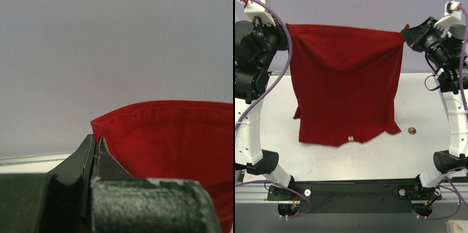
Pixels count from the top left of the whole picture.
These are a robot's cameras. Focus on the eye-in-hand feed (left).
* **the surface at x=78, y=26 depth from viewpoint (millimetres):** 434
* **the surface at x=180, y=8 depth from viewpoint (millimetres):** 461
* **the surface at x=62, y=157 depth from viewpoint (millimetres):** 782
* **the surface at x=95, y=37 depth from viewpoint (millimetres):** 463
